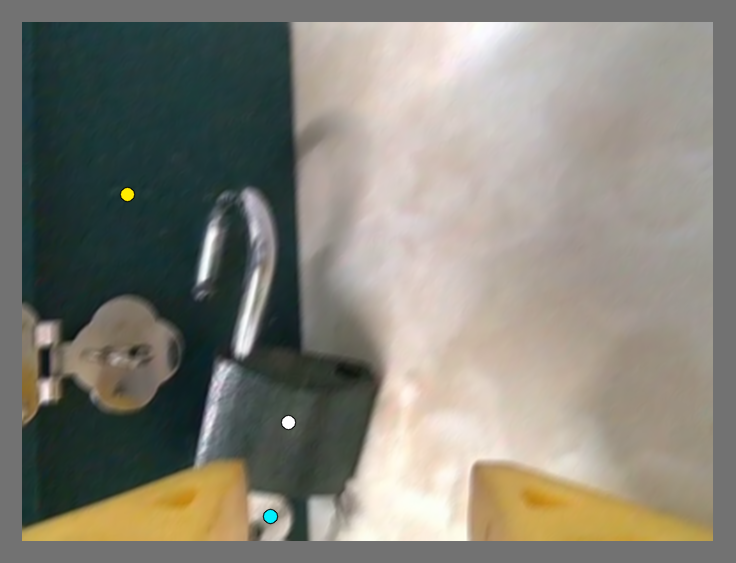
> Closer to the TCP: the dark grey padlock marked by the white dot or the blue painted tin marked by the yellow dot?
the dark grey padlock
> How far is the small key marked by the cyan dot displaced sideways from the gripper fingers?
0.7 in left
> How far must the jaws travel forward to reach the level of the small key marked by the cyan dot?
1.5 in
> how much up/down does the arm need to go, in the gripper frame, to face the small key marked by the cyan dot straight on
1.8 in down
